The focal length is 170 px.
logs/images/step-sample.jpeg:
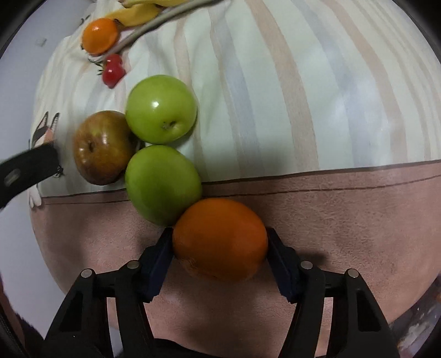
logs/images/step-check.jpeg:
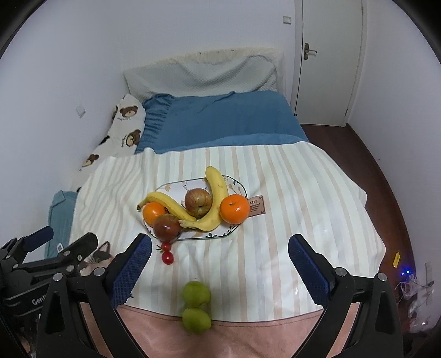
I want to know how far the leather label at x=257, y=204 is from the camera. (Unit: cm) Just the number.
37.3
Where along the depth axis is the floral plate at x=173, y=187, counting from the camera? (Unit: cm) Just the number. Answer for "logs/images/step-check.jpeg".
45.1
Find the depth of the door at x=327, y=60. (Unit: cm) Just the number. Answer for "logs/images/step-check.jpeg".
109.0
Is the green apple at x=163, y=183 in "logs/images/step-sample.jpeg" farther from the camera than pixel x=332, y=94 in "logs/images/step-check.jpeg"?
Nope.
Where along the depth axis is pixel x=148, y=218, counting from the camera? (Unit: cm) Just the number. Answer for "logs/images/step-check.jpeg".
37.9
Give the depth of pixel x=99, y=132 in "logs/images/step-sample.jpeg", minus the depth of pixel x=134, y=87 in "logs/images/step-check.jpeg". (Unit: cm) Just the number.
-123.2
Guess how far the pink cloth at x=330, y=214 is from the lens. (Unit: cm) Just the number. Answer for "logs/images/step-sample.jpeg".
9.9
